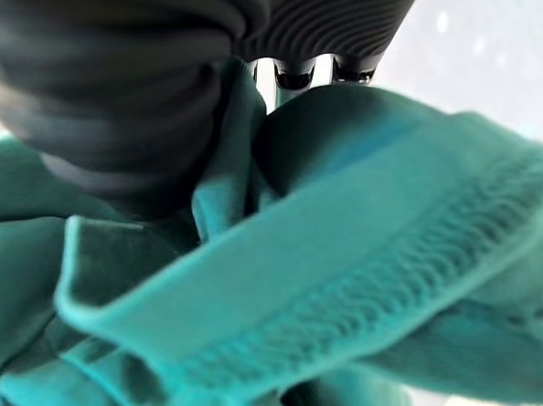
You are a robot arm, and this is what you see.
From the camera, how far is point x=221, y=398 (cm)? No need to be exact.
7
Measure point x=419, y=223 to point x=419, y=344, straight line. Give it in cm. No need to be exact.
3
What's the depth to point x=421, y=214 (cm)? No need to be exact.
7
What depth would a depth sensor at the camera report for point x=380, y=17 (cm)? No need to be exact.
9
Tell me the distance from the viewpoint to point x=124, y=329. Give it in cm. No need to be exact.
7
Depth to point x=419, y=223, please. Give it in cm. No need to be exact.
7
